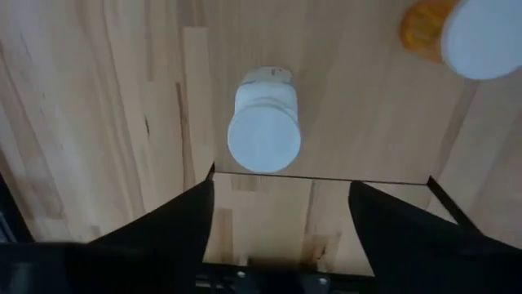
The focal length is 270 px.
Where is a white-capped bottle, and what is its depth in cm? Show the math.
Position in the image: (263, 131)
Endpoints: (232, 120), (298, 120)
Apparent size = 298 - 232 = 66 px
Actual size ≈ 3.4 cm
Depth = focal length * actual size / apparent size = 270 * 3.4 / 66 = 13.9 cm
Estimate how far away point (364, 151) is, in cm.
23.0
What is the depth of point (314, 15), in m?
0.186
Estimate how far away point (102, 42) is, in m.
0.246
